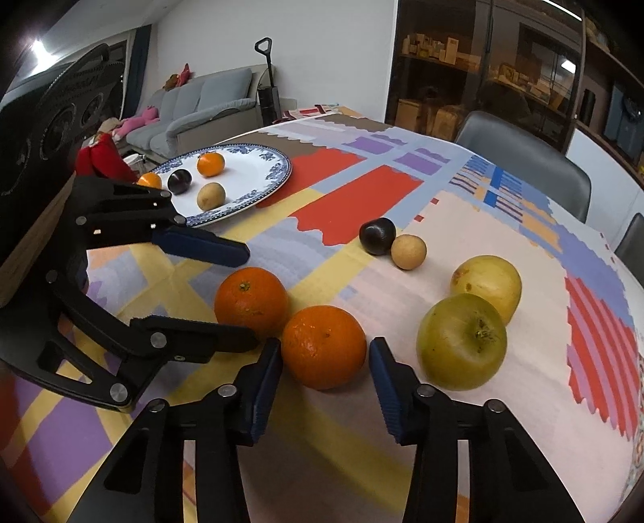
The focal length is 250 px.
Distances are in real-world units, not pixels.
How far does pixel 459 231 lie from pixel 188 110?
3.004 meters

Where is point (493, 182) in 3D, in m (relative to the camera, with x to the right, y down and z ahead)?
(0.278, -0.158, 0.323)

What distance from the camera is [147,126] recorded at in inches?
85.13

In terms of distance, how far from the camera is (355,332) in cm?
10.9

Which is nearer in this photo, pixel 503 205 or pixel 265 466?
pixel 265 466

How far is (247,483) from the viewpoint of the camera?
8.3 centimetres

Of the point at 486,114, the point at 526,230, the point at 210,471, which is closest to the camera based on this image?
the point at 210,471

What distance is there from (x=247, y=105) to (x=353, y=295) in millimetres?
2028

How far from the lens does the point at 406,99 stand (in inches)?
37.90

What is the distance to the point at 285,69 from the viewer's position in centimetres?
140.1

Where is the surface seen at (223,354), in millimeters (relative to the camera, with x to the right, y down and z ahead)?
(-58, 43, 127)

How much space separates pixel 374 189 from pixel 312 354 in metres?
0.209

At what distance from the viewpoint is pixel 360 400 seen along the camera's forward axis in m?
0.116

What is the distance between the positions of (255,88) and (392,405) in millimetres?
2243

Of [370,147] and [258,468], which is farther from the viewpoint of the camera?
[370,147]

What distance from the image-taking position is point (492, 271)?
0.397ft

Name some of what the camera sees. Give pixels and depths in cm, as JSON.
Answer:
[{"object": "grey sofa", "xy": [193, 109], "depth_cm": 191.0}, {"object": "standing vacuum cleaner", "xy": [267, 91], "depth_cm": 141.0}]

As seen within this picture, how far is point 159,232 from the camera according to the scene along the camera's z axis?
0.113 meters
